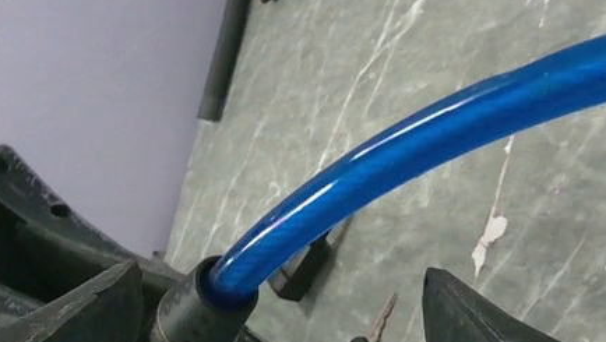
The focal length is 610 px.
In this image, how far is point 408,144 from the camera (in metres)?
0.127

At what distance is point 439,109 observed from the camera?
12.6cm

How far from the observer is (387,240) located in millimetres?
379

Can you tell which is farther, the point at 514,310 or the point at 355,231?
the point at 355,231

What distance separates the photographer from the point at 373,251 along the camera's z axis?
1.277 feet

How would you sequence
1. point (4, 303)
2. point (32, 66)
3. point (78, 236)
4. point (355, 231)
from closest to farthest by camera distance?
point (4, 303) < point (78, 236) < point (355, 231) < point (32, 66)

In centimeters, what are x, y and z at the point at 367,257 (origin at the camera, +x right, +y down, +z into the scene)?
(4.2, 5.7, 39.2)

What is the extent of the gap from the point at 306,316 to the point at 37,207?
0.249 meters

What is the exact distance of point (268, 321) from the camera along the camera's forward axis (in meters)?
0.485

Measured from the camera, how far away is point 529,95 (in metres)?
0.116

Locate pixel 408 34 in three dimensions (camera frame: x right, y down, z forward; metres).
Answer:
(0.071, -0.092, 0.415)

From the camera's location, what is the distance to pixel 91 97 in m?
0.718

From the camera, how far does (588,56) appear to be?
0.112 m

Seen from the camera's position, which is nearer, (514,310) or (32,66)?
(514,310)

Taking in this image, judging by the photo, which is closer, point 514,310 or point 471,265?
point 514,310

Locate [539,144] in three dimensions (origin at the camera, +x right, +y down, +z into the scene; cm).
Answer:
(11.6, -1.3, 29.7)

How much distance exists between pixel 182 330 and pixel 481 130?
0.096m

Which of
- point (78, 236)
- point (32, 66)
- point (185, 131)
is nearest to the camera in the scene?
point (78, 236)

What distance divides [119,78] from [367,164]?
653 mm

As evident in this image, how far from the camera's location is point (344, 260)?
41.5 cm

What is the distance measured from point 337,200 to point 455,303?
0.035m

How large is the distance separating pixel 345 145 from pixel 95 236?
25.5 cm

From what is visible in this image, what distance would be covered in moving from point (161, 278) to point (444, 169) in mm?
204
